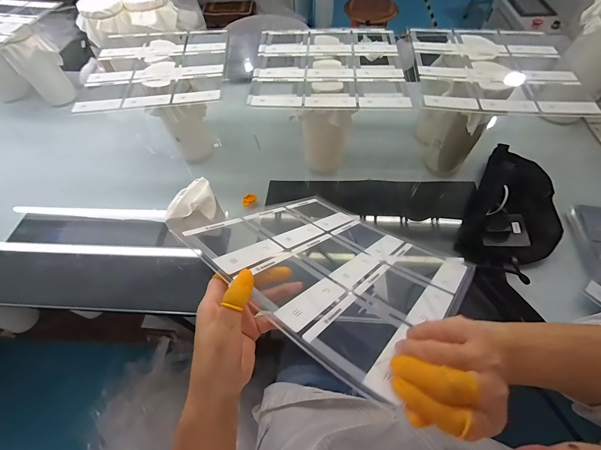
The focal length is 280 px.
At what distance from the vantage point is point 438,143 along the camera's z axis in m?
0.651

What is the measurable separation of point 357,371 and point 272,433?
34.6cm

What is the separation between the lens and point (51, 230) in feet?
5.339

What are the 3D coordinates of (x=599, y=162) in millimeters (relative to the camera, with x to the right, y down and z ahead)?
(775, -162, 731)

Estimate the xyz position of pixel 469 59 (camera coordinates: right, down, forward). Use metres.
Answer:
(0.336, -0.328, 0.558)

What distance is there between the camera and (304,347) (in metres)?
0.231

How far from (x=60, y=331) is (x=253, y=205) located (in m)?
1.142

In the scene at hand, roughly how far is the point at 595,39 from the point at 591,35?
0.040 feet

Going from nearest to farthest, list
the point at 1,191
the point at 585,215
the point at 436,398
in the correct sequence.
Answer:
the point at 436,398 → the point at 585,215 → the point at 1,191

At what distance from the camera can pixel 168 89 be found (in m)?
0.558

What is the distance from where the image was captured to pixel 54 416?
1.116 m

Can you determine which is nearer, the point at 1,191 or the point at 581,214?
the point at 581,214

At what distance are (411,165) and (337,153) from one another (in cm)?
19.3

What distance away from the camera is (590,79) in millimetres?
715

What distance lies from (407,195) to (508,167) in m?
0.261

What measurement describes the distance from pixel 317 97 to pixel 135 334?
1.236 meters

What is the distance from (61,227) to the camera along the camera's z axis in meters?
1.662

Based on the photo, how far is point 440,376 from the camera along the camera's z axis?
0.601 ft

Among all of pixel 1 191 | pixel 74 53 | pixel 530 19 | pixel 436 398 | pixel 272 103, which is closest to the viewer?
pixel 436 398

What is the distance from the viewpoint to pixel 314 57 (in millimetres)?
574

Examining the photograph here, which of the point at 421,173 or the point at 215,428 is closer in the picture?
the point at 215,428

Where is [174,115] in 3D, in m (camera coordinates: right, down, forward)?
(-0.269, -0.233, 0.599)

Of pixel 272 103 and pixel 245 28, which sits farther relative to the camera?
pixel 245 28
